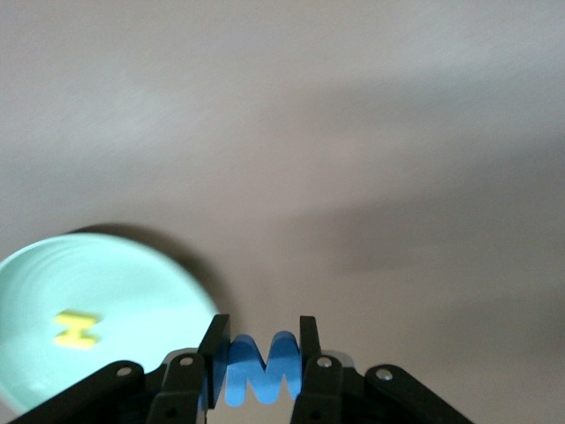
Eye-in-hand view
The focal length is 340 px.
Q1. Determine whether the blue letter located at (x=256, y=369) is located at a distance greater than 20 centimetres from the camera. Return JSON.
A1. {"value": false}

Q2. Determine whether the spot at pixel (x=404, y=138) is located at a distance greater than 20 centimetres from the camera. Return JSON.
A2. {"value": true}

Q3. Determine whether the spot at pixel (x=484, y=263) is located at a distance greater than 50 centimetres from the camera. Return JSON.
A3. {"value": false}

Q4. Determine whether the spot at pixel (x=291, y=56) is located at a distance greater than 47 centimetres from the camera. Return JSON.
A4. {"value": false}

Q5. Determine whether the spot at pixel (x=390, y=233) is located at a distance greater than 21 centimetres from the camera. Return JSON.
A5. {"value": true}

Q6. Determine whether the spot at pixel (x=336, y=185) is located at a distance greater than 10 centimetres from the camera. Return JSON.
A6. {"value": true}

